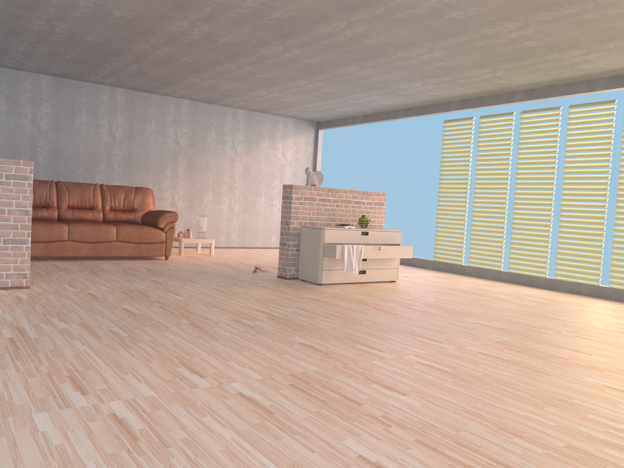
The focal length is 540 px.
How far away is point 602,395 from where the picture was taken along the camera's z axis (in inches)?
103

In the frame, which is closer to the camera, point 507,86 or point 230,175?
point 507,86

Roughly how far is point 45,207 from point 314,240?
367 centimetres

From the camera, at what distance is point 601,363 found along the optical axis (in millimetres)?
3210

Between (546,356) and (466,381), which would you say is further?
(546,356)

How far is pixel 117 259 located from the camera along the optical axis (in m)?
6.88

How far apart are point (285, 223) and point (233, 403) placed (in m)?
3.93

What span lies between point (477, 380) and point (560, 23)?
10.8 ft

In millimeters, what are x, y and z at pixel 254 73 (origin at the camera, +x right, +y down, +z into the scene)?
(-731, -2039, 6861)

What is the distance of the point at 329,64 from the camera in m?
6.23

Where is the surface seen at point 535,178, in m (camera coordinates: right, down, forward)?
(2.80, -0.69, 6.75)

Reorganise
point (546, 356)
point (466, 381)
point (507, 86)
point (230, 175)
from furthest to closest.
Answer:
point (230, 175) → point (507, 86) → point (546, 356) → point (466, 381)

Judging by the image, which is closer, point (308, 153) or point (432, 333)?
point (432, 333)

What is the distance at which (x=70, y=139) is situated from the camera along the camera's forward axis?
7.97 m

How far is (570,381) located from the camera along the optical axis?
110 inches

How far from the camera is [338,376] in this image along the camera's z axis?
2.65 metres

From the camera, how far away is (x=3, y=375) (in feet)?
7.78

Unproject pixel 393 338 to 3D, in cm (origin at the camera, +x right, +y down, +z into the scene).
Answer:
(53, 68, 352)

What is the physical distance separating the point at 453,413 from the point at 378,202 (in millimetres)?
4603

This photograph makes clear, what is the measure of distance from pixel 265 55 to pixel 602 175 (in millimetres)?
4028

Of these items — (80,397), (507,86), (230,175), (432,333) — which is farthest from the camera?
(230,175)

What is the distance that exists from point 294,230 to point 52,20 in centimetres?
317

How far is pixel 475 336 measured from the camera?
12.3 feet
